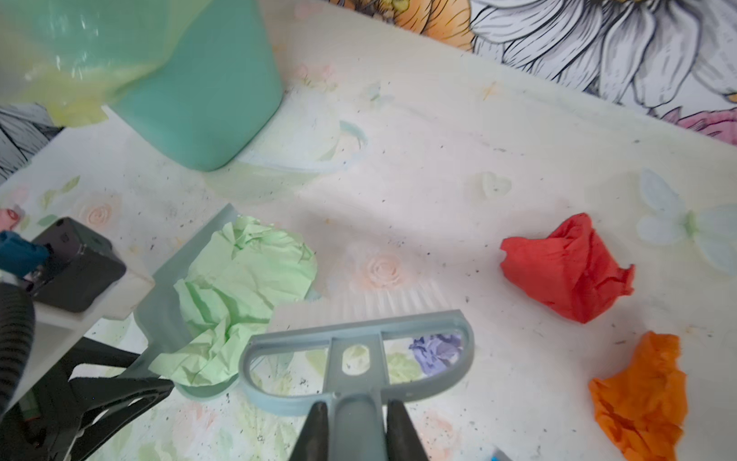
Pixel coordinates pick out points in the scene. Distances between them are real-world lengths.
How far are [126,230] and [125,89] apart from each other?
181mm

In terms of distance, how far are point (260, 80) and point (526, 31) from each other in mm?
338

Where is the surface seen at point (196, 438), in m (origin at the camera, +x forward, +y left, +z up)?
(0.272, 0.163, -0.183)

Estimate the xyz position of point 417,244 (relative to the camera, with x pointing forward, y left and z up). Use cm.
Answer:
(33.3, -5.2, -1.6)

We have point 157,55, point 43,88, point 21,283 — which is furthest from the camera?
point 157,55

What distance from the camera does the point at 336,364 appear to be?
0.400 feet

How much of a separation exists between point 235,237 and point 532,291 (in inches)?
10.58

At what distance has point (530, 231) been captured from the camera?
0.33 metres

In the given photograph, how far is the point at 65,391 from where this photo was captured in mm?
159

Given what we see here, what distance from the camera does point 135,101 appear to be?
0.936 ft

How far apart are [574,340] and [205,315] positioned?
320mm

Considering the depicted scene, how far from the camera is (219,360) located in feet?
0.68

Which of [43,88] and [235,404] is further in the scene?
[235,404]

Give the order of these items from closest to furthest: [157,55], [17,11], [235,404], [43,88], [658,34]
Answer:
[17,11], [43,88], [157,55], [235,404], [658,34]

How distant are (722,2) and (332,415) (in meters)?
0.46

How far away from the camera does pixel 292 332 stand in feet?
0.48

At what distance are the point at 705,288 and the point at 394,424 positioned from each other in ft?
1.23

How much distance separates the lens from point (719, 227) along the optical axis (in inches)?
12.40

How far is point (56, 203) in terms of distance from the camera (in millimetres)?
403

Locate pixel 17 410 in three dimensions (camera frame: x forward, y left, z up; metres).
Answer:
(0.141, 0.175, -0.084)

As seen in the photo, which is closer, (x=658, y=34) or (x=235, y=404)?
(x=235, y=404)

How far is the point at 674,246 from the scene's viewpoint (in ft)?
1.02
